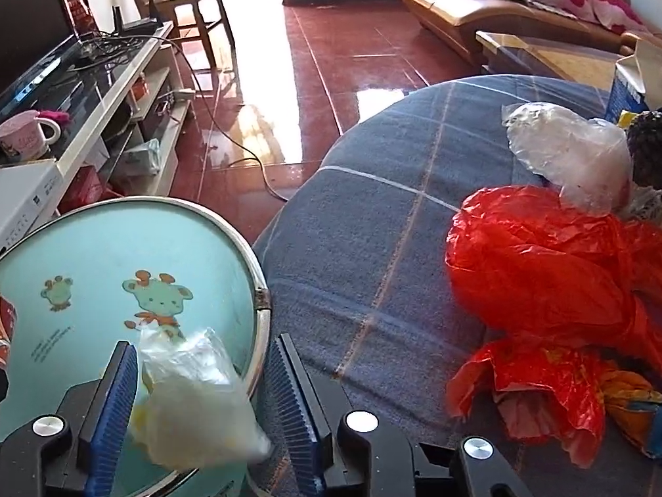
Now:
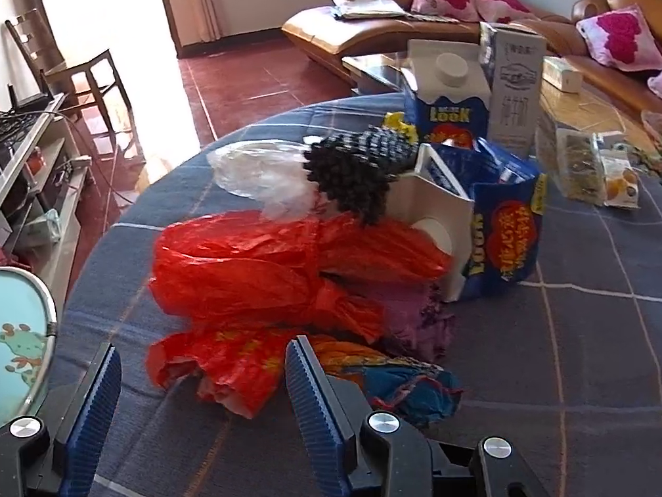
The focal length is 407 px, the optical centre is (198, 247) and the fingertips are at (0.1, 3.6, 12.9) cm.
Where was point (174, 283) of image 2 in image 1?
[502, 274]
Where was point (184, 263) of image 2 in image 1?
[518, 249]
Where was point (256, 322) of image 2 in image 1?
[574, 340]
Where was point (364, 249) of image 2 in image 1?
[660, 268]
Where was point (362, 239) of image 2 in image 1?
[659, 255]
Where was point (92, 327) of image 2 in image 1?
[332, 311]
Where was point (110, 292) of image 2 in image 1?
[346, 260]
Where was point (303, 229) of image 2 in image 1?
[611, 229]
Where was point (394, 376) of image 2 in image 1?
out of view
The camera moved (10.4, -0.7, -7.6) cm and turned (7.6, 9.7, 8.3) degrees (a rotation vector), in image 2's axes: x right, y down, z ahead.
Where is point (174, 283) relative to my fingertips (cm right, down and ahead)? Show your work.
Match in image 1: (502, 274)
Lens distortion: too large to triangulate
Depth ≈ 21.1 cm
Right of the camera = (x − centre x) × depth / focal length = (174 − 198) × 21.1 / 407 = -1.2 cm
Down from the camera = (y − centre y) × depth / focal length = (283 − 247) × 21.1 / 407 = 1.9 cm
Offset = (right, down, depth) − fingertips = (-1.2, 1.9, 21.1) − (0.1, 3.6, 12.9) = (-1.3, -1.7, 8.2) cm
Between the fingers? no
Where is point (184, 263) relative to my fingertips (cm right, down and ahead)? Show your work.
Match in image 1: (518, 249)
Lens distortion: too large to triangulate
Depth ≈ 21.0 cm
Right of the camera = (x − centre x) × depth / focal length = (184 − 198) × 21.0 / 407 = -0.7 cm
Down from the camera = (y − centre y) × depth / focal length = (263 − 247) × 21.0 / 407 = 0.8 cm
Offset = (right, down, depth) − fingertips = (-0.7, 0.8, 21.0) − (0.1, 3.6, 12.9) = (-0.8, -2.8, 8.1) cm
Between the fingers? no
